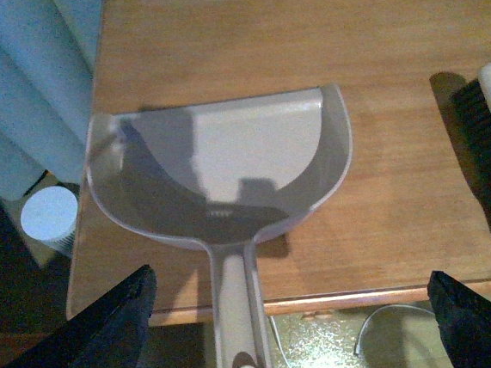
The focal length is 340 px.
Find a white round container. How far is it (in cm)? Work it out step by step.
Location: (49, 217)
Edge pixels: (41, 242), (67, 188)
Span in the image = sqrt((67 - 41)^2 + (242 - 188)^2) = 60 px
Actual span: about 11.3 cm
Distance = focal length * actual span / span in the image = 340 * 11.3 / 60 = 64.0 cm
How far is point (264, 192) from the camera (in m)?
0.321
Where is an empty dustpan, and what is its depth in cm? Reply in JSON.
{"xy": [219, 169], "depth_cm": 32.9}
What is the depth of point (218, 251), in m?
0.226
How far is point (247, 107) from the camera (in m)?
0.352
